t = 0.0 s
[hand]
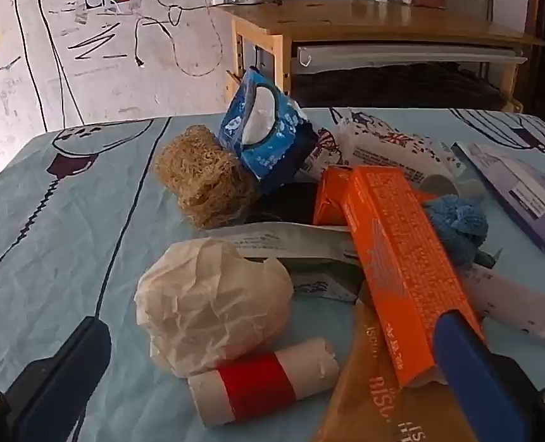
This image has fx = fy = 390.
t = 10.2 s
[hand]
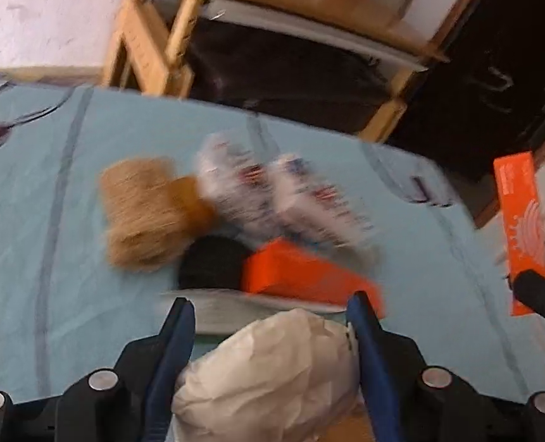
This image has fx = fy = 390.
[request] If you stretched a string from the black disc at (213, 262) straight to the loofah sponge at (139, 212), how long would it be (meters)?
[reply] 0.05
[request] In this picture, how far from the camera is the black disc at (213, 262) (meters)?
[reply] 0.22
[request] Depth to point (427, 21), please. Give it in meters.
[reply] 1.83
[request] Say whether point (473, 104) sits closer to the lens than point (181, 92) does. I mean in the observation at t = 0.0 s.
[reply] yep
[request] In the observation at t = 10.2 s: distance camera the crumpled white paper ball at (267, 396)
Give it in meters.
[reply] 0.08
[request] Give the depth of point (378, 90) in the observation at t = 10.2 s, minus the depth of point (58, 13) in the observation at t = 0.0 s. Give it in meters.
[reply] 0.32
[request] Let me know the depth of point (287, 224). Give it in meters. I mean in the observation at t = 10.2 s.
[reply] 0.26
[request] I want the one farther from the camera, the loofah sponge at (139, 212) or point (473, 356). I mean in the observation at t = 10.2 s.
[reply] point (473, 356)
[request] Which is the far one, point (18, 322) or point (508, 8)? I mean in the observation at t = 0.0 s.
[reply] point (508, 8)
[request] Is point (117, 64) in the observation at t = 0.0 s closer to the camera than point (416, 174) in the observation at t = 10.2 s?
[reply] nope
